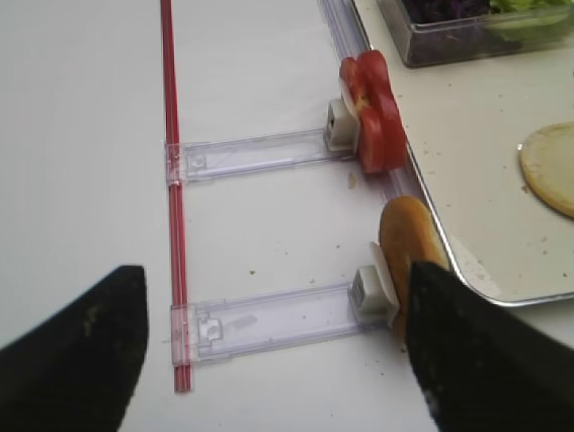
<question>If I'm looking through this camera, how far away is the spot at pixel (529, 404)? Reply in plain English.</question>
<answer>Measured from the camera, the spot at pixel (529, 404) is 0.070 m away.</answer>
<question>camera to the spot at pixel (411, 134) distance pls
Reply in plain English.</question>
<answer>The camera depth at the spot at pixel (411, 134) is 0.412 m.</answer>
<question>Estimate how far from the lens the spot at pixel (512, 160) is. Reply in plain English.</question>
<answer>The distance between the lens and the spot at pixel (512, 160) is 0.397 m.</answer>
<question>What distance is there between the spot at pixel (529, 404) and the spot at pixel (512, 160)? Reply in plain English.</question>
<answer>The Euclidean distance from the spot at pixel (529, 404) to the spot at pixel (512, 160) measures 0.364 m.</answer>
